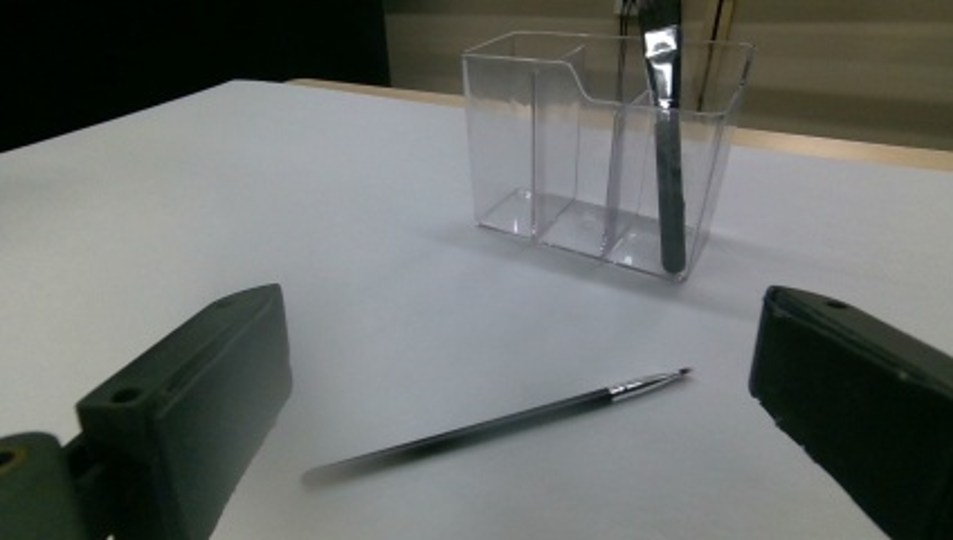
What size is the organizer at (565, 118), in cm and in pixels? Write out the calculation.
True size: about 12.5 cm
Edges: (468, 102), (721, 165)
Size in the image = sqrt((721 - 468)^2 + (165 - 102)^2) = 261 px
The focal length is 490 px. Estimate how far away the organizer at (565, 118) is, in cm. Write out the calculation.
Depth = focal length * true size / size in the image = 490 * 12.5 / 261 = 23.5 cm
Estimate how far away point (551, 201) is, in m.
0.257
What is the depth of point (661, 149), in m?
0.210
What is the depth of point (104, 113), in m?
0.852
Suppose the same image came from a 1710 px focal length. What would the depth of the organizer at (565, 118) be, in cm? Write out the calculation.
Depth = focal length * true size / size in the image = 1710 * 12.5 / 261 = 81.9 cm
